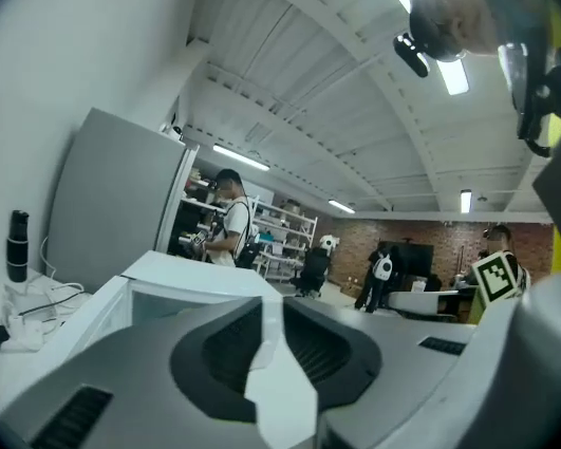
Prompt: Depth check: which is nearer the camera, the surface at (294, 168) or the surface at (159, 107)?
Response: The surface at (159, 107)

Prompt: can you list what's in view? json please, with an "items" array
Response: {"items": ["gripper", "big grey panel or box", "white open-fronted box or cabinet", "black bottle-like object", "cables", "shelves with stuff on them", "people", "office chair", "dark screen", "black and white square marker", "ceiling lights", "brick wall"]}

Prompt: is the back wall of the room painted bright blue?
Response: no, it's brick

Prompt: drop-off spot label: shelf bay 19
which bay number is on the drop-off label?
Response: bay 19

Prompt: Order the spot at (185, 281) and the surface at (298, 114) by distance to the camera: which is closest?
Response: The spot at (185, 281)

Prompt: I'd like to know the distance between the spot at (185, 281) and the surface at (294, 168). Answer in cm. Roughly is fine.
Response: 376 centimetres

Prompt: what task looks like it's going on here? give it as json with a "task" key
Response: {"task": "unclear, a gripper is held in a workshop-like room while people stand around with gear"}

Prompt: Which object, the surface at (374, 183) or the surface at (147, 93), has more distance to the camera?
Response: The surface at (374, 183)

